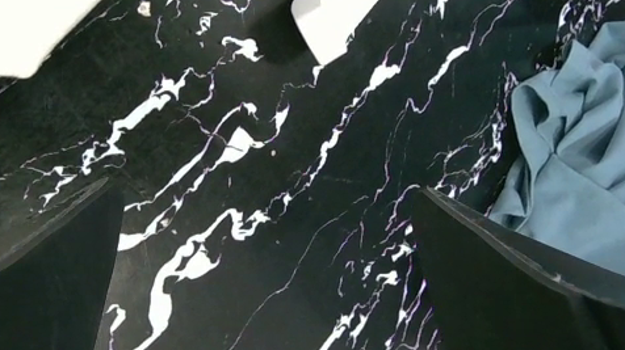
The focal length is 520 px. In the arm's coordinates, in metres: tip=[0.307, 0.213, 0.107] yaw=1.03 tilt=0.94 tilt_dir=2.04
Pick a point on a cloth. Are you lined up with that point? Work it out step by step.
Cloth: pixel (595, 182)
Going straight down, the gripper lands at: (137, 157)
Offset right in the image: about 0.351 m
Offset up in the image: about -0.052 m
Image right, in the arm's axes = (cos(yaw), sin(yaw)) = (cos(1.03), sin(1.03)) = (0.515, 0.857)
Image up, in the arm's axes = (-sin(yaw), cos(yaw)) = (-0.857, 0.515)
Move = offset right * image right + offset up * image up = 0.351 * (0.515, 0.857) + (-0.052) * (-0.857, 0.515) = (0.225, 0.274) m
Target = tip + move = (0.307, 0.213) + (0.225, 0.274) = (0.532, 0.487) m
Length of the move = sqrt(0.225^2 + 0.274^2) = 0.355 m
Lined up (within 0.02 m)? 0.355 >= 0.02, so no
